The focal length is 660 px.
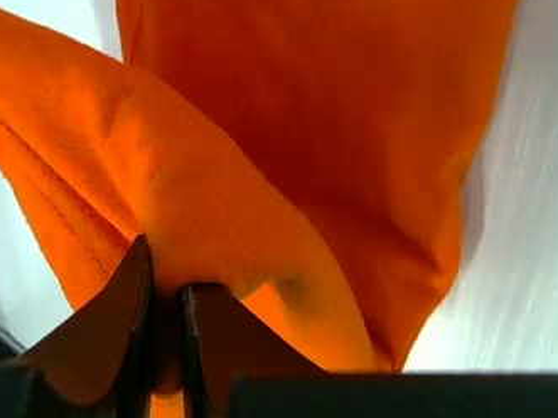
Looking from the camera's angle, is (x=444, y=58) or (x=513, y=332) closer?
(x=444, y=58)

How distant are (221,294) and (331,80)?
95mm

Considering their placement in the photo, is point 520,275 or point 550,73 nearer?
point 550,73

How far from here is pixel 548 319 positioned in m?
0.193

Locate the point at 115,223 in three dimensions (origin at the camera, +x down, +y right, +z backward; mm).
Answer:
(3, -36, -142)

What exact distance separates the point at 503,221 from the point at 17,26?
0.442 ft

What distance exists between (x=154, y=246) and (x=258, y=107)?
9.7 cm

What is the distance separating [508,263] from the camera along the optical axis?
192mm

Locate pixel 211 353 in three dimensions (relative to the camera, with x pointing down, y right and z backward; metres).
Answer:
(0.018, -0.008, -0.082)

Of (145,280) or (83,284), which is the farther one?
(83,284)

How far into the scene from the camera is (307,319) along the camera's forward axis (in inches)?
5.76

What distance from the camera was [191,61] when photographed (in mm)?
222

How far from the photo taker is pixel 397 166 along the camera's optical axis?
18.2 centimetres

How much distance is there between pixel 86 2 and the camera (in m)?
0.253

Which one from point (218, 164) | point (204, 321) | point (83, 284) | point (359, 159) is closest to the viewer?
point (204, 321)

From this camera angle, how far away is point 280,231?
130 mm

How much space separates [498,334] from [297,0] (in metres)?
0.113

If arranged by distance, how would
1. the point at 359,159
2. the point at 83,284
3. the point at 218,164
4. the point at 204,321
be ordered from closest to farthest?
the point at 204,321 → the point at 218,164 → the point at 83,284 → the point at 359,159

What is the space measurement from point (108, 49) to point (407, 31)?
139 millimetres

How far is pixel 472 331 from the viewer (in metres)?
0.212

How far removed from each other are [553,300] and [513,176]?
37 millimetres

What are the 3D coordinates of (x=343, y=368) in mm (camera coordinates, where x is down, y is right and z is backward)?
(38, 14, -163)

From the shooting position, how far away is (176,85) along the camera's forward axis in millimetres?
232
